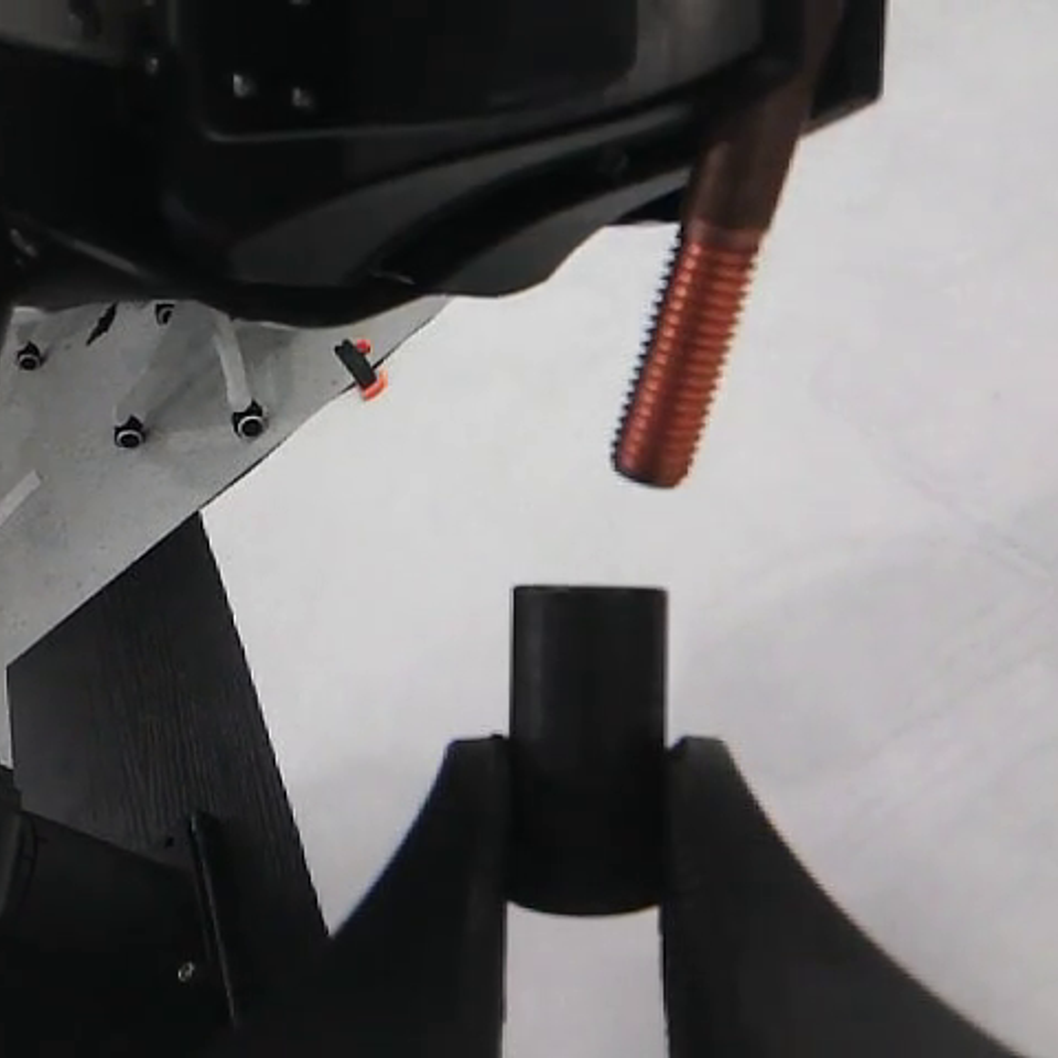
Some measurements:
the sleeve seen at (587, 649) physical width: 0.6 inches
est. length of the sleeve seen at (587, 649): 1.3 inches
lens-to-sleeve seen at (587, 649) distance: 4.4 inches
